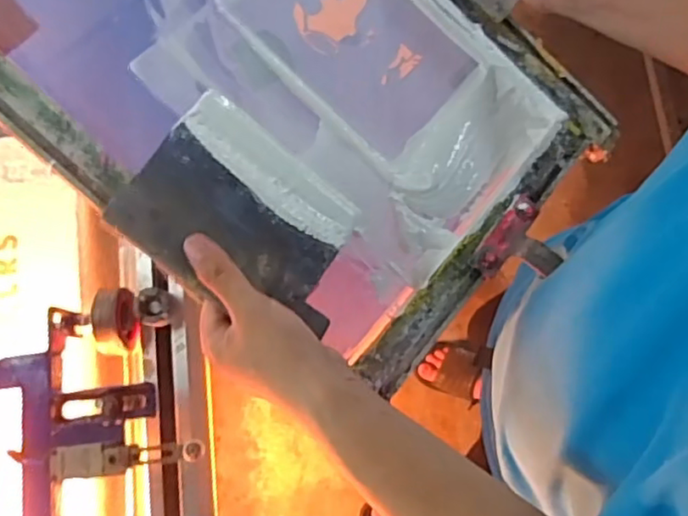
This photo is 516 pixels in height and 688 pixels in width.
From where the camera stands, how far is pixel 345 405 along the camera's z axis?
38.2cm

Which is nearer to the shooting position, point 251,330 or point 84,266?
point 251,330

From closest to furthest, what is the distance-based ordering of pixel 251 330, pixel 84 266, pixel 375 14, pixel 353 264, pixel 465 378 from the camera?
pixel 251 330 < pixel 353 264 < pixel 375 14 < pixel 84 266 < pixel 465 378

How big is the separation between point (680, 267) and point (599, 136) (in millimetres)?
336

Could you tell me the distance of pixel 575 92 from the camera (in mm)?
603

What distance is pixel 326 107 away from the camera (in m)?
0.569

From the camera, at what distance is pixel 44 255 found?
0.716 metres

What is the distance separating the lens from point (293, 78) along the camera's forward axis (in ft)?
1.855

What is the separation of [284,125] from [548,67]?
0.264 metres

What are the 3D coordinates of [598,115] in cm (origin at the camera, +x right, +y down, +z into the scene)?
(25.2, -14.0, 60.6)

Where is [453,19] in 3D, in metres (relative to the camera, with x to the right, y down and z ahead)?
(0.106, -0.228, 0.596)

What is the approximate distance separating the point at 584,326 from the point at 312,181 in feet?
0.741

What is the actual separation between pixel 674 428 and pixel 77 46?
519 millimetres

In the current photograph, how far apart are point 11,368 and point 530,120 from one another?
56.6 cm

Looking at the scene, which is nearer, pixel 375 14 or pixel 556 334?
pixel 556 334

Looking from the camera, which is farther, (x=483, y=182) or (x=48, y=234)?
(x=48, y=234)

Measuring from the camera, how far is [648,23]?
1.606 ft

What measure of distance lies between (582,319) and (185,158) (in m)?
0.287

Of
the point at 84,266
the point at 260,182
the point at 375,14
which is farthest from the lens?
the point at 84,266

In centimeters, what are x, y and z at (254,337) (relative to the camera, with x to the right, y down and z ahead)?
(-5.8, 5.2, 40.4)

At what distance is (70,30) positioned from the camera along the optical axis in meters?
0.530

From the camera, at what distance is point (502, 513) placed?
1.181 ft

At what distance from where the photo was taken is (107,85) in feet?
1.741
